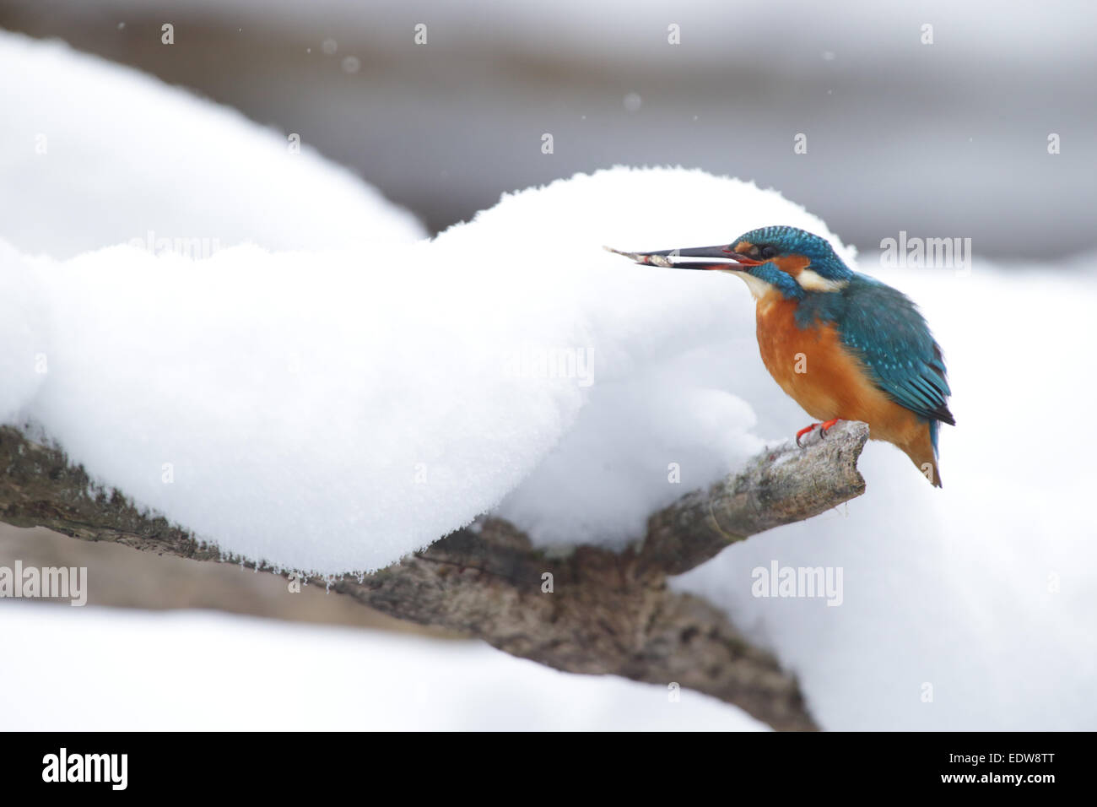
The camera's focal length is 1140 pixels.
I'd like the distance from the camera to the kingfisher.
A. 1687 millimetres
B. 3399 millimetres
C. 415 millimetres
D. 837 millimetres
C
Is the surface at <516, 636> nearer the camera than the surface at <794, 360>, or is it the reverse?
A. the surface at <794, 360>
B. the surface at <516, 636>
A
between the surface at <448, 506> and the surface at <814, 562> which is further from camera
A. the surface at <448, 506>
B. the surface at <814, 562>
B
Distance from the kingfisher at <834, 338> to the surface at <794, 360>, in mm?
16 millimetres
How long would a straight line from the surface at <448, 506> to the surface at <814, 562> be?
A. 183 millimetres
B. 123 millimetres
A
